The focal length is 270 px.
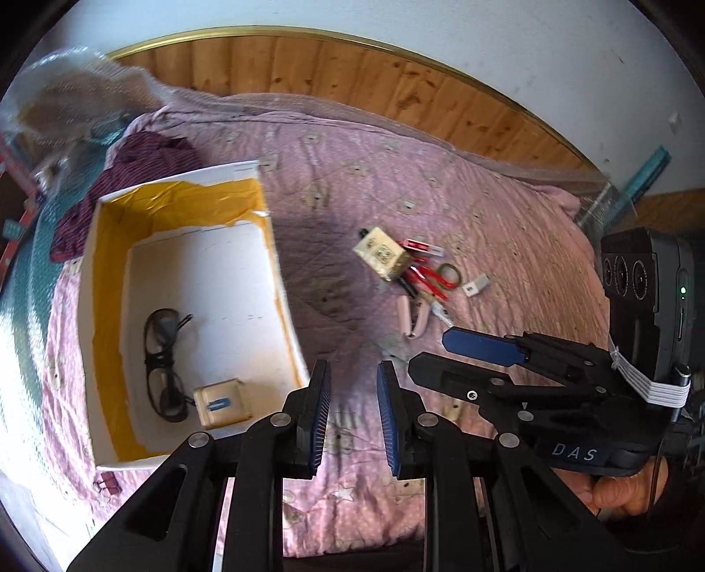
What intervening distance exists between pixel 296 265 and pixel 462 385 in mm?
309

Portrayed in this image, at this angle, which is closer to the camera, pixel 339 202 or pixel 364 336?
pixel 364 336

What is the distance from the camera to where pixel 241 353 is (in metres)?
0.316

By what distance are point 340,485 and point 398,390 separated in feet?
0.880

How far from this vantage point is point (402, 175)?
53.2 centimetres

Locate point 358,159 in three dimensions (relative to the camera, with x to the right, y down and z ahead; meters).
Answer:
(0.014, -0.292, 0.518)

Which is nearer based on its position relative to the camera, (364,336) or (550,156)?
(364,336)

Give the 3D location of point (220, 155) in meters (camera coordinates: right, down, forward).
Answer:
(-0.258, -0.279, 0.431)

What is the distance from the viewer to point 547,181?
67.2cm

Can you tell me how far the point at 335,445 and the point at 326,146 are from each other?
0.547 m

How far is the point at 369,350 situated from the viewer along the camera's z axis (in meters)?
0.362

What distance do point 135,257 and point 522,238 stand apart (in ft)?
2.672

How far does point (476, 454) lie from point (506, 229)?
64.2 centimetres

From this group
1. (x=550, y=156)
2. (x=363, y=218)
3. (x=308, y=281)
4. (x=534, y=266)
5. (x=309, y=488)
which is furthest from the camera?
(x=550, y=156)

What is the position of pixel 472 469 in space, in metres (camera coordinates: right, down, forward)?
(0.035, 0.049, 0.061)

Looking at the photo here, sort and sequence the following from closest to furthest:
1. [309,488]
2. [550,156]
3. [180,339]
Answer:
[309,488] < [180,339] < [550,156]

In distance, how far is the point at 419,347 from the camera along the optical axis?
383 millimetres

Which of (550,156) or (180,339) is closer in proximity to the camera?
(180,339)

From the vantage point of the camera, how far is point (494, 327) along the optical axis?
436 millimetres

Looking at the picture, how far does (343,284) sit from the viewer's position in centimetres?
39.1

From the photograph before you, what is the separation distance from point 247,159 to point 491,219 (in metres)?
0.550

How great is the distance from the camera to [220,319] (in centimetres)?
32.4

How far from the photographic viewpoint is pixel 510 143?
58.8 cm
